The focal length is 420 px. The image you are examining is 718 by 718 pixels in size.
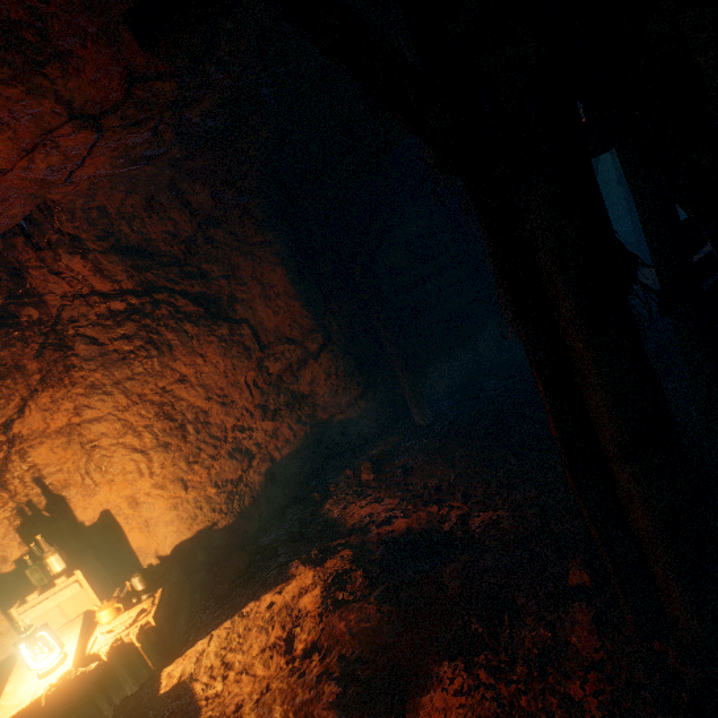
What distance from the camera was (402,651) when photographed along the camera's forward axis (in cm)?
304

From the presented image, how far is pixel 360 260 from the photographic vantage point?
20.6ft

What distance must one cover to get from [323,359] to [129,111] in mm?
4115

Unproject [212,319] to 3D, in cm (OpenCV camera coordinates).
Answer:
(-199, -54, 583)

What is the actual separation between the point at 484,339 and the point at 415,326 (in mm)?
1554

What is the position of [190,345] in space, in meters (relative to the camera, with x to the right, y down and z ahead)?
(-2.25, -0.18, 5.70)

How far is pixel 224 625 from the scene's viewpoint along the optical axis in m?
4.07

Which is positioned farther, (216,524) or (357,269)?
(357,269)

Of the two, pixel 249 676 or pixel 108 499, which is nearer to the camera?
pixel 249 676

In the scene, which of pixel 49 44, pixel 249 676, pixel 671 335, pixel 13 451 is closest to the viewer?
pixel 49 44

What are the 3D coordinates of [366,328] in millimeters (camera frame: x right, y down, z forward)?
(142, -513, 7107)

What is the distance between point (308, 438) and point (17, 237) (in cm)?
439

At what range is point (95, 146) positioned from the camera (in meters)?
3.53

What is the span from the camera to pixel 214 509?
557 centimetres

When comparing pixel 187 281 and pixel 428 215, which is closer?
pixel 187 281

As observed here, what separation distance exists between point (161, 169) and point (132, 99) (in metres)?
1.80

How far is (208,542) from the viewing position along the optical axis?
212 inches

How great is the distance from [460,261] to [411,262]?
1039 millimetres

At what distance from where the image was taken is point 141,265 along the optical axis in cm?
535

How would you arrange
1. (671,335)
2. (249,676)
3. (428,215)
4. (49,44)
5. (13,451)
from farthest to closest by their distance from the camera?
(428,215), (671,335), (13,451), (249,676), (49,44)

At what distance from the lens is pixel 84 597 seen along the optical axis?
4.54 m

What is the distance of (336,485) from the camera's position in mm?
6214

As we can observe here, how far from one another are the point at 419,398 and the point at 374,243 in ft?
8.60
